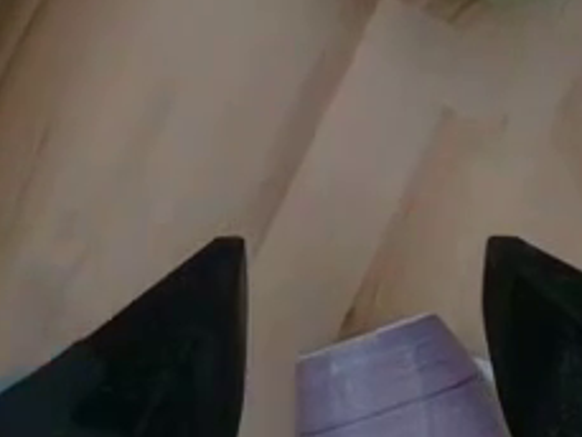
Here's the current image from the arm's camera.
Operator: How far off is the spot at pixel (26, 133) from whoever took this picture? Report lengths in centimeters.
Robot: ~36.6 cm.
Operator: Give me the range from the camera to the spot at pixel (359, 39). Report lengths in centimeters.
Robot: ~36.2 cm.
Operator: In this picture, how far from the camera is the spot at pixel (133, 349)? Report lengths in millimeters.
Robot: ~74 mm.
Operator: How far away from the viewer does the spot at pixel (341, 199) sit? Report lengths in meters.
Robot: ~0.363 m.
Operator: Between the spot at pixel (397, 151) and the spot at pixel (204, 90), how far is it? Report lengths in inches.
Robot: ~3.5 in.
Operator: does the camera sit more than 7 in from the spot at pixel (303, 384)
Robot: Yes.
